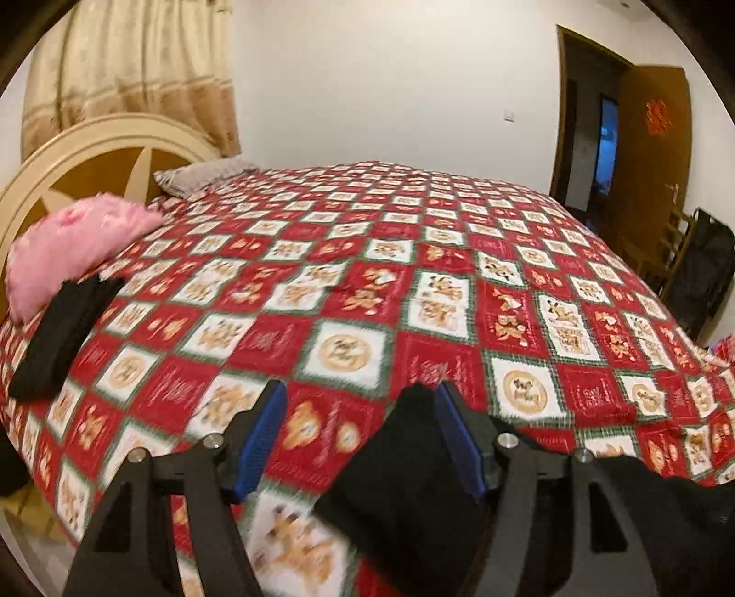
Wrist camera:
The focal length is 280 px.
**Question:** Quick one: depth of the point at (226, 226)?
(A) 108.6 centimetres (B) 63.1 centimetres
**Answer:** B

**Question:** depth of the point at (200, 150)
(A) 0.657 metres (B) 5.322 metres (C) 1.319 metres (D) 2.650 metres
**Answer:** C

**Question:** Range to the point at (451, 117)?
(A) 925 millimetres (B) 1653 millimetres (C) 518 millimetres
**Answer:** B

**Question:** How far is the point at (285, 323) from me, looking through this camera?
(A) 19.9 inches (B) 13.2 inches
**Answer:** B

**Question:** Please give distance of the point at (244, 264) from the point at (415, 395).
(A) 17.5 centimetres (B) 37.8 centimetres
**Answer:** B

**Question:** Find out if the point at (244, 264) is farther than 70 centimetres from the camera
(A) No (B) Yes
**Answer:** A

